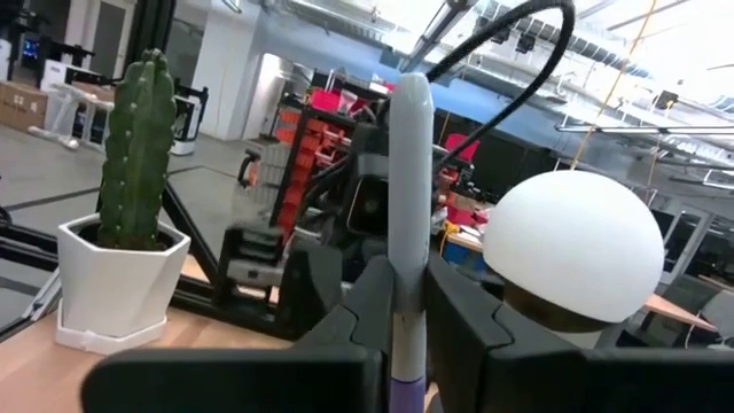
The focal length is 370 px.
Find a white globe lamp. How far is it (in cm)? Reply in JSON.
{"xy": [575, 240], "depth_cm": 39.4}
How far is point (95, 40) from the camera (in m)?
4.61
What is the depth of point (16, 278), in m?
0.53
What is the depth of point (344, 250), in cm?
23.9
